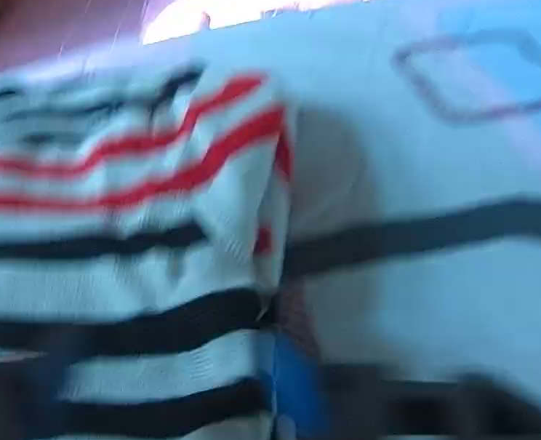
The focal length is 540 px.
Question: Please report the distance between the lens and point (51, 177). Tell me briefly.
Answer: Depth: 221 mm.

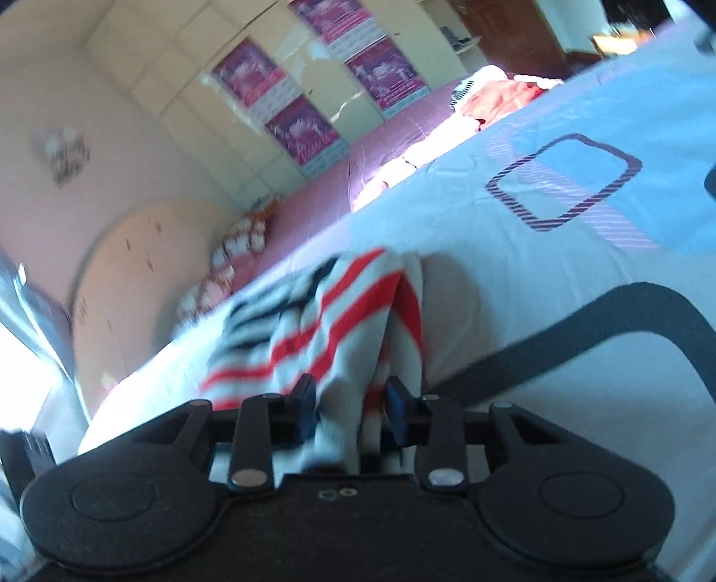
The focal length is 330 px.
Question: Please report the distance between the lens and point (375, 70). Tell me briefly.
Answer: Depth: 1986 mm.

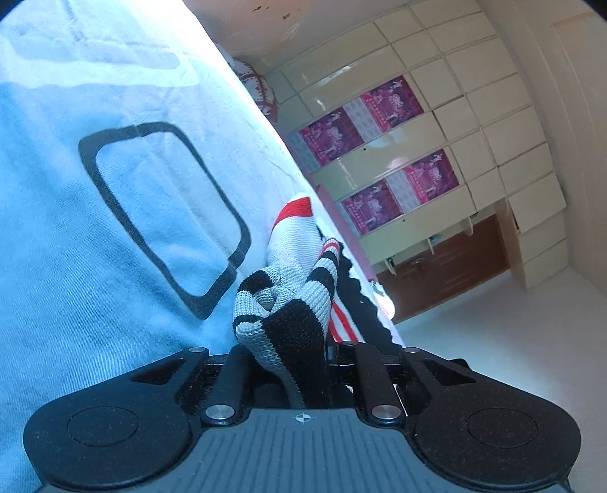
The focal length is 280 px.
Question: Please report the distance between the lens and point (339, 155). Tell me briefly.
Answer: Depth: 2438 mm.

